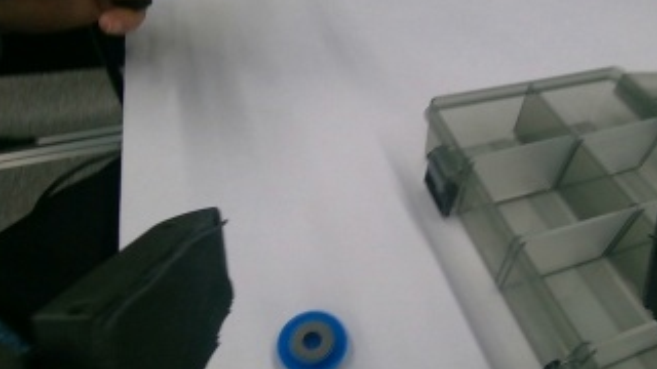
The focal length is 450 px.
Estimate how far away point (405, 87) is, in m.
0.317
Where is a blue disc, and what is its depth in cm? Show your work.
Location: (313, 337)
Edges: (278, 345), (345, 345)
Apparent size = 345 − 278 = 67 px
True size ≈ 2.8 cm
Distance from the camera = focal length × true size ÷ apparent size = 450 × 2.8 ÷ 67 = 18.8 cm
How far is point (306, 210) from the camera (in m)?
0.240
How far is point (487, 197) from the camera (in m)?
0.200
